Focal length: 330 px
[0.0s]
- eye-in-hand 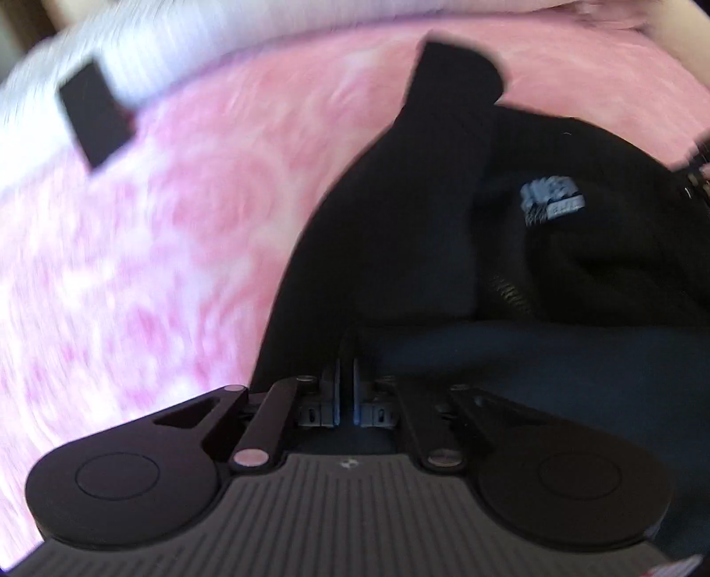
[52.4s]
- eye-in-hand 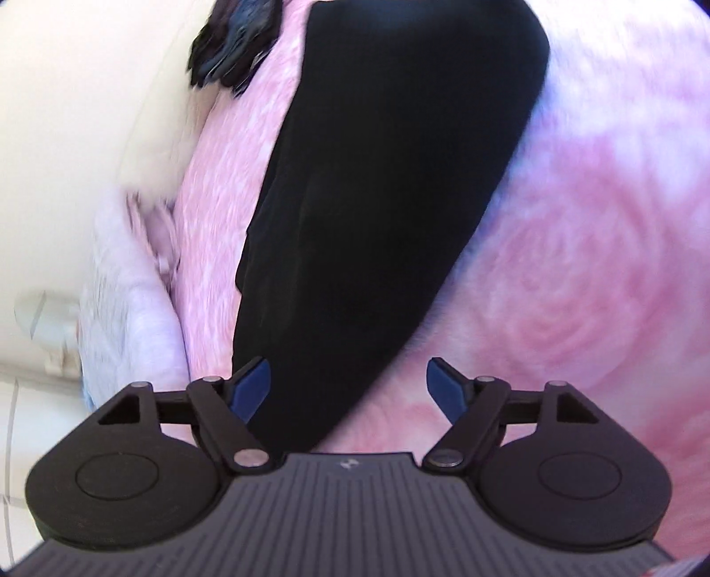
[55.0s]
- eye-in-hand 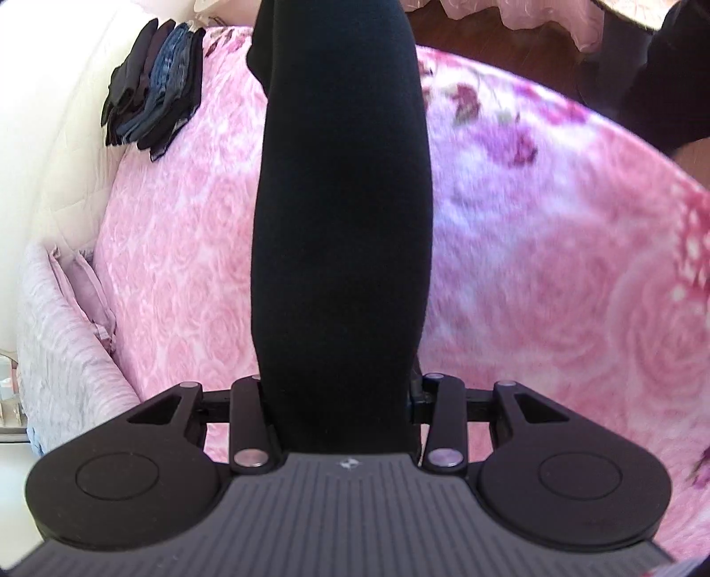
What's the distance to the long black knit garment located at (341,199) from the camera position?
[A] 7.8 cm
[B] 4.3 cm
[A]
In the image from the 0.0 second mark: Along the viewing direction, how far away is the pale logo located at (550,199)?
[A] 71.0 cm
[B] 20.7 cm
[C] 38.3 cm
[B]
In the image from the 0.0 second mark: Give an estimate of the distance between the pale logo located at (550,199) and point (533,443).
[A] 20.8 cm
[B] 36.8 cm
[A]
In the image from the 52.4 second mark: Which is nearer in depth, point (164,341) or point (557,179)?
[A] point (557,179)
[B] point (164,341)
[A]
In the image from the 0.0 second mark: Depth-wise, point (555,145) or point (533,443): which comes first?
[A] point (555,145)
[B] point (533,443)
[B]
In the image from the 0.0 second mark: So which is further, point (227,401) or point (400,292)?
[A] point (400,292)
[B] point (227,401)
[A]
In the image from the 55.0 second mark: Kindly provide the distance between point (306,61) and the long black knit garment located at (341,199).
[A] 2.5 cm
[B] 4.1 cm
[B]
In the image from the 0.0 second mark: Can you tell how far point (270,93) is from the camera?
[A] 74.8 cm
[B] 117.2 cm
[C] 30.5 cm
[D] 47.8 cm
[C]
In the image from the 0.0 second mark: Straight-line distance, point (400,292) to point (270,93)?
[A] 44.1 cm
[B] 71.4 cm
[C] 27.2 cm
[C]
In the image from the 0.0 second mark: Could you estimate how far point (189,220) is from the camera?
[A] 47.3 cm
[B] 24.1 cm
[B]
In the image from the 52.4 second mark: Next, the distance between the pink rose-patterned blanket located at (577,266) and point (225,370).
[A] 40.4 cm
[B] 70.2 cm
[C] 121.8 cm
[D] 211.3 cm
[A]
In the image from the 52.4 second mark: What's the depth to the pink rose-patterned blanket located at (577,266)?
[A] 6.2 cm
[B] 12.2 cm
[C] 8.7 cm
[B]
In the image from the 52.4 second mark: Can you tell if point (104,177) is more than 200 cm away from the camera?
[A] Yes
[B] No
[B]
